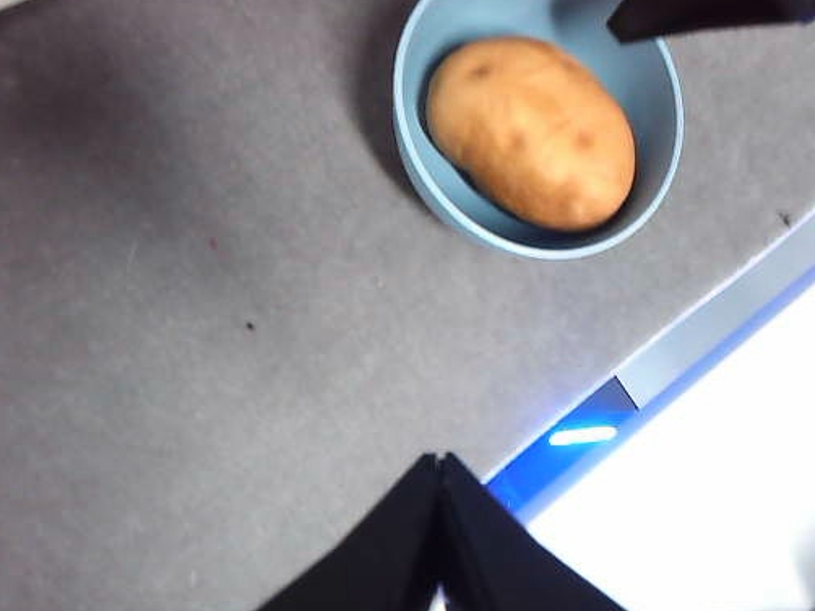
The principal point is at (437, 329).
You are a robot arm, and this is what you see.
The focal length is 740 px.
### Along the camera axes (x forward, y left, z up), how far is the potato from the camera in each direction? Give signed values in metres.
(0.287, -0.031, 0.084)

